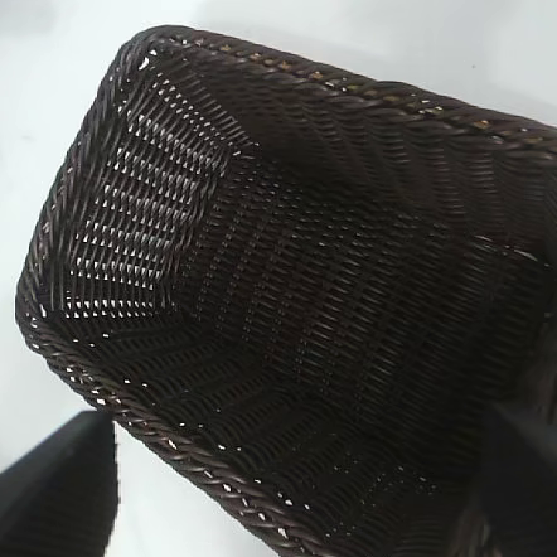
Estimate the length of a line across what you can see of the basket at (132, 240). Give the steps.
Physical span ≈ 19.5 cm
Edges: (220, 506), (420, 90)
Span in the image = √((420 − 220)² + (506 − 90)²) = 462 px
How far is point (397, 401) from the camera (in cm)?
33.9
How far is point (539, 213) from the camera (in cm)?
28.0
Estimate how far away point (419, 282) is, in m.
0.350
